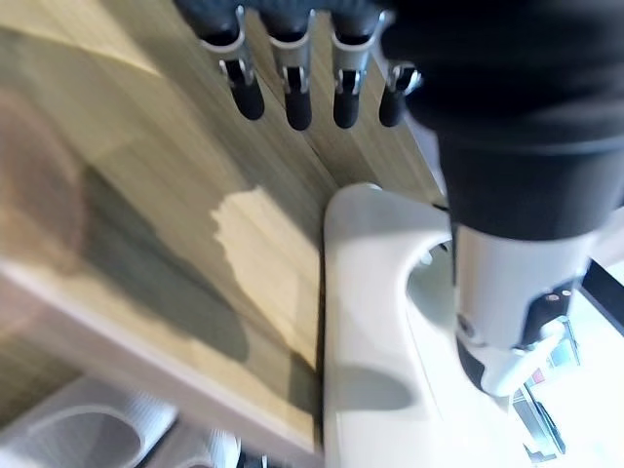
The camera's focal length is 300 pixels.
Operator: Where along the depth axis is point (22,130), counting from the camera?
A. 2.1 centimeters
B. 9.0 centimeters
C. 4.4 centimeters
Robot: B
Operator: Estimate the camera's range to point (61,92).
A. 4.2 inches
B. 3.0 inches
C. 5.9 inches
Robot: A
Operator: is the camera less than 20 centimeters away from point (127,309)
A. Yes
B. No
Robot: A
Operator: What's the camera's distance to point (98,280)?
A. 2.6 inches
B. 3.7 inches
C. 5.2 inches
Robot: B
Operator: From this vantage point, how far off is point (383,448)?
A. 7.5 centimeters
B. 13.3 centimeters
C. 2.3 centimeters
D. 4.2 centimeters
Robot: B
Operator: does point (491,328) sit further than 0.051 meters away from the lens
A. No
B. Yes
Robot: B
